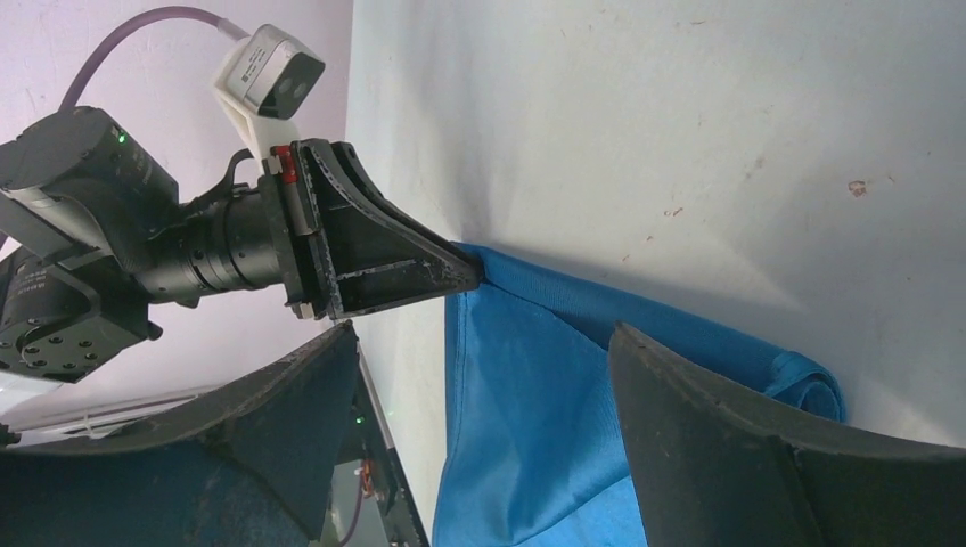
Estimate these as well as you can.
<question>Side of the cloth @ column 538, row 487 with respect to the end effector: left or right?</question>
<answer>Going by the photo, right.</answer>
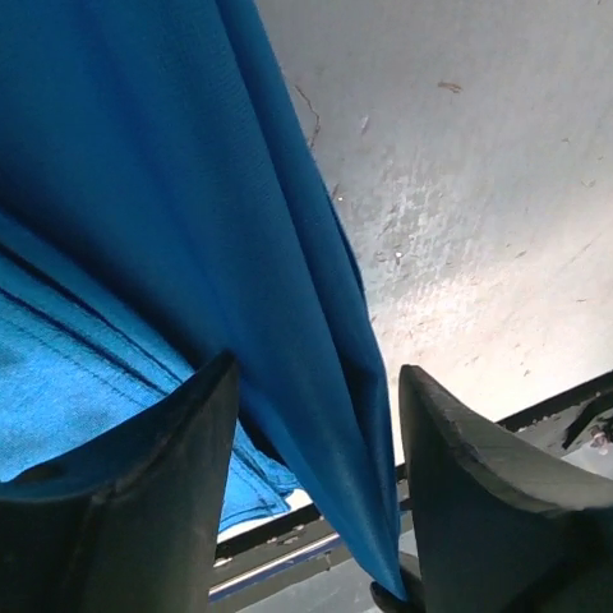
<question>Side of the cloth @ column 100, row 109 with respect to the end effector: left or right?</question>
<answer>Going by the photo, left.</answer>
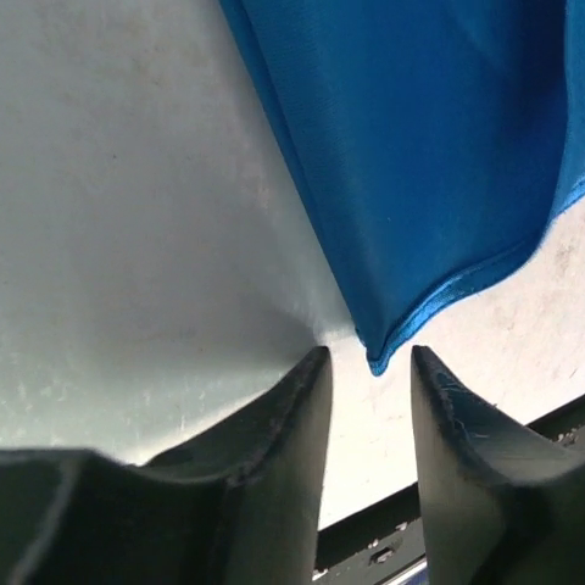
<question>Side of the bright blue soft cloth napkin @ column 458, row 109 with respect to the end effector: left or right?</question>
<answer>Going by the photo, right.</answer>
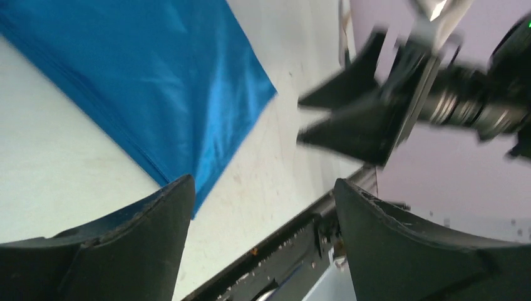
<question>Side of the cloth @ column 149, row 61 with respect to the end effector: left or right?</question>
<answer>Going by the photo, left.</answer>
